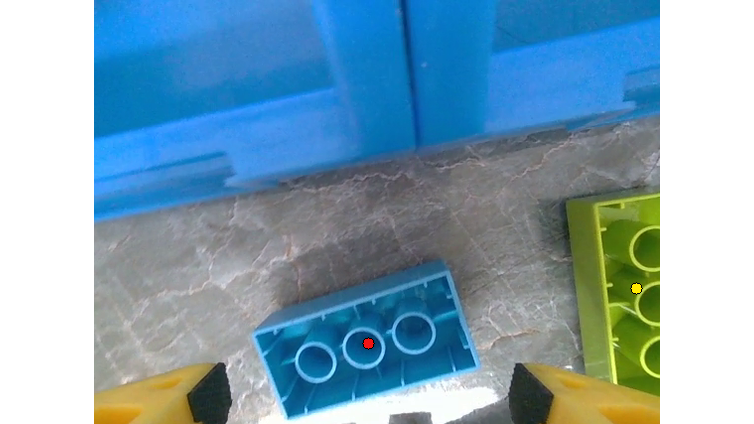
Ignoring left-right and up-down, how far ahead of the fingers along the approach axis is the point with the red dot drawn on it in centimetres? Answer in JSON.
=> {"estimate_cm": 3.0}
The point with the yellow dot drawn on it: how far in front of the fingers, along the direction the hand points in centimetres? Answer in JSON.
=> {"estimate_cm": 2.4}
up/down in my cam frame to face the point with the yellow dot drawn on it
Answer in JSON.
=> {"estimate": "up"}
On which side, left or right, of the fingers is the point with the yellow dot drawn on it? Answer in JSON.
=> {"estimate": "right"}
